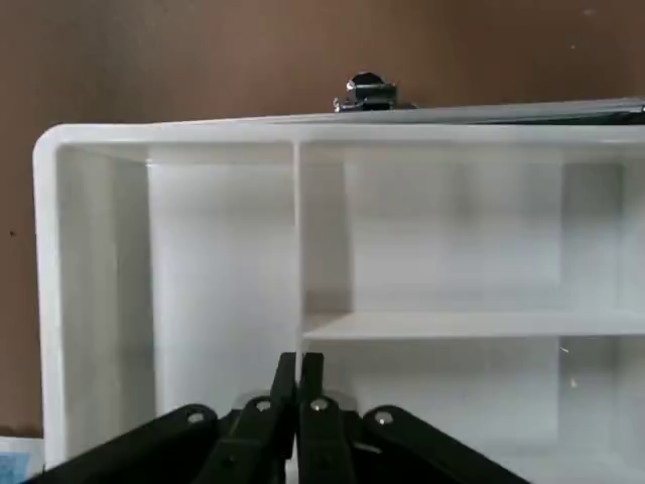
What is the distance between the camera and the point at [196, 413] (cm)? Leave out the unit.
10.5
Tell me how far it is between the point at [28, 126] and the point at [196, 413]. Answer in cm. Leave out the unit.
27.3
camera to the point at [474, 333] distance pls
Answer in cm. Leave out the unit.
15.6
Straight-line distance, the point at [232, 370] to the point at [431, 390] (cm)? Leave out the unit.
8.5
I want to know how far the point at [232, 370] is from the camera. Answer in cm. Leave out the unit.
17.0
